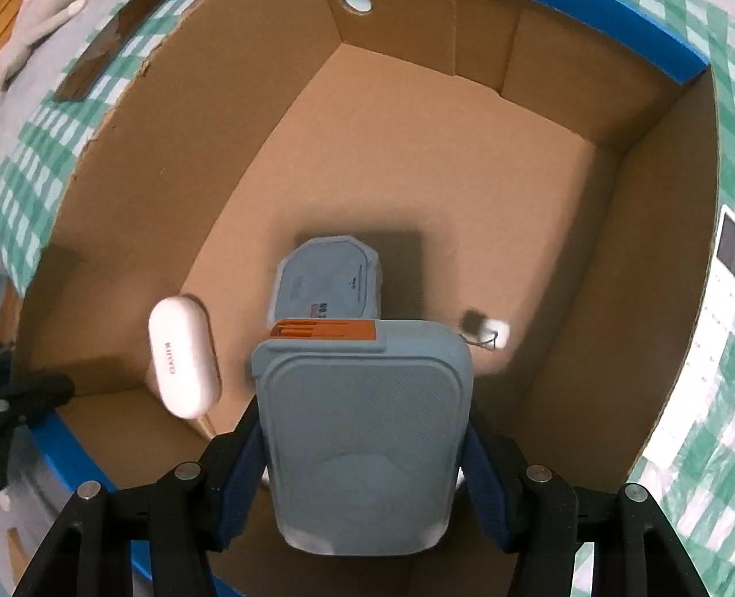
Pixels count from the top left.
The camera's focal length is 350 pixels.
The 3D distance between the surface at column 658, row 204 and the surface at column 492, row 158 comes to 0.10 meters.
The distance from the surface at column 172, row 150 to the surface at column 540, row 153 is 0.21 meters.
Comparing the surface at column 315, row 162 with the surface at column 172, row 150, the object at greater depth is the surface at column 315, row 162.
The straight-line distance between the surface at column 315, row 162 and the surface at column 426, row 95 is 0.09 meters.
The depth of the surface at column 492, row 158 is 0.19 meters.
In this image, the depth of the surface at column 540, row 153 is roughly 0.19 meters.
